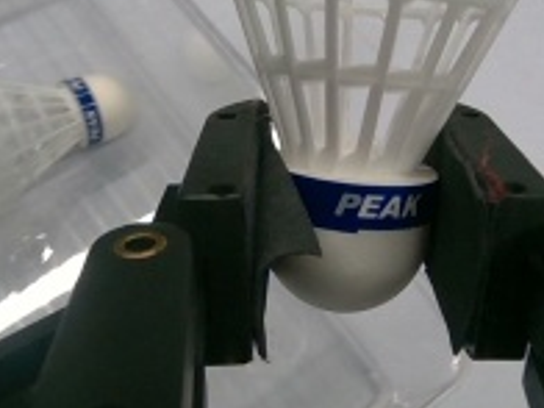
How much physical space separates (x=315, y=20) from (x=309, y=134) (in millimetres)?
18

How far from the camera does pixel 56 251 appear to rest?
0.229 meters

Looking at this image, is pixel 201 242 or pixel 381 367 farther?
pixel 381 367

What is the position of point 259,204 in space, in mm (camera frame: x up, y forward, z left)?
(0, 93, 2)

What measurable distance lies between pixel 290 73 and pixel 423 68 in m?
0.019

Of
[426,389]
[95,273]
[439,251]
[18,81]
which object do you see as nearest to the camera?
[95,273]

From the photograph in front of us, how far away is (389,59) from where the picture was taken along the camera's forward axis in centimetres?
7.9

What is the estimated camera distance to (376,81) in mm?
82

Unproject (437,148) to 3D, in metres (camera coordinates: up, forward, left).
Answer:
(0.009, 0.098, -0.027)

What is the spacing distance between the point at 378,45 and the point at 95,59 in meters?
0.209

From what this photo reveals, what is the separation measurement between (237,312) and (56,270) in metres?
0.160

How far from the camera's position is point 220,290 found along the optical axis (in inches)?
3.31

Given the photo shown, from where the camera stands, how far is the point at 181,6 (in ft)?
0.913

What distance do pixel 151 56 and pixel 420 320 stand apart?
0.521ft

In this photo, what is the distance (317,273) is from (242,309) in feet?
0.062

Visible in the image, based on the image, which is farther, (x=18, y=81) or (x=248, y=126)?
(x=18, y=81)

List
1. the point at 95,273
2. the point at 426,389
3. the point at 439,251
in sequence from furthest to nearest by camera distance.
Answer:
the point at 426,389, the point at 439,251, the point at 95,273

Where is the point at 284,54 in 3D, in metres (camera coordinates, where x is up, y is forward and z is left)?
(0.021, 0.084, -0.002)

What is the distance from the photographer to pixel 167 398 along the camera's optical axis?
5.6 cm

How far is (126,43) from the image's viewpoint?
0.268m

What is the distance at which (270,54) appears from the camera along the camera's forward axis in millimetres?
86

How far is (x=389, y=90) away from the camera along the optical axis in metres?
0.083

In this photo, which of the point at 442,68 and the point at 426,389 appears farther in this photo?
the point at 426,389
